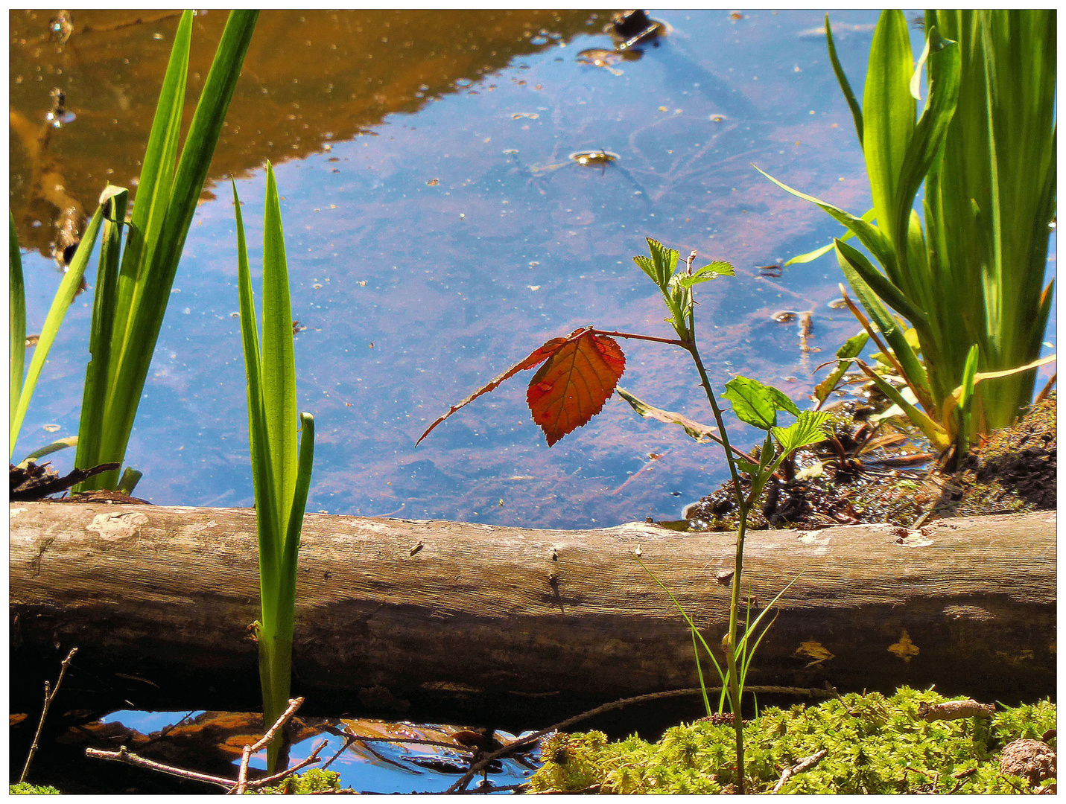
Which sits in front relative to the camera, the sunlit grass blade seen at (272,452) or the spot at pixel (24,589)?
The sunlit grass blade seen at (272,452) is the nearer one.
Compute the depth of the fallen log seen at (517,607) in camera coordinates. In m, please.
Maybe 0.657 m.
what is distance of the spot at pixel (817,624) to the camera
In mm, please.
About 646 mm from the camera.
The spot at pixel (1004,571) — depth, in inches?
Roughly 25.5 in from the viewpoint.
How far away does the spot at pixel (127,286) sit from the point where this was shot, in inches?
I'd estimate 28.9 in.
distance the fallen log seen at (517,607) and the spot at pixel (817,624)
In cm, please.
The distance is about 19.1 cm.
